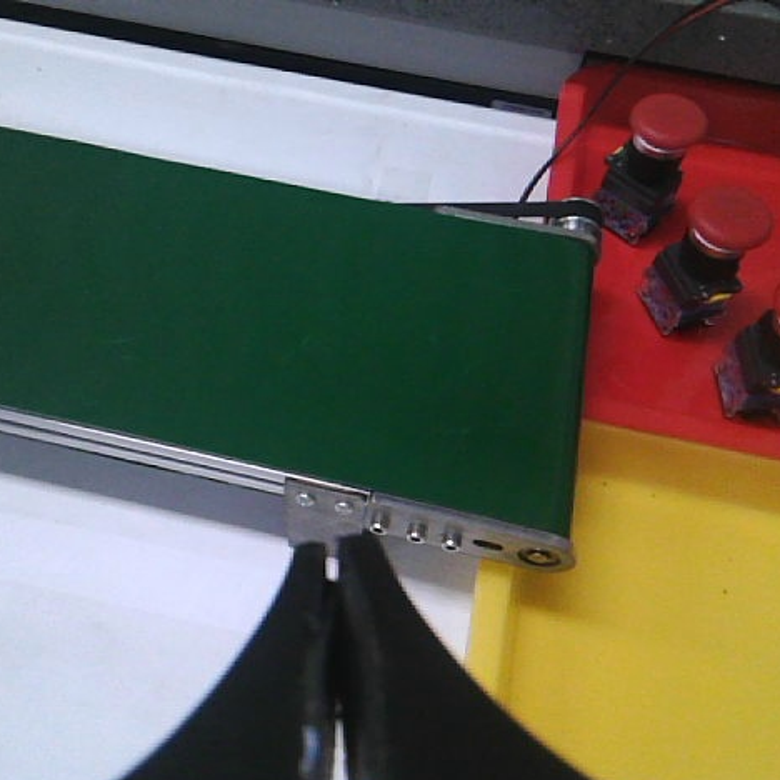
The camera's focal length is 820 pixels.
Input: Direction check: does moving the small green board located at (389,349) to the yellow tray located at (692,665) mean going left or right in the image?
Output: Right.
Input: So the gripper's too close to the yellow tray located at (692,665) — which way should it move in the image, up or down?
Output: Up.
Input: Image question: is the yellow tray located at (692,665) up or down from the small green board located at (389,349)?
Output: Down.
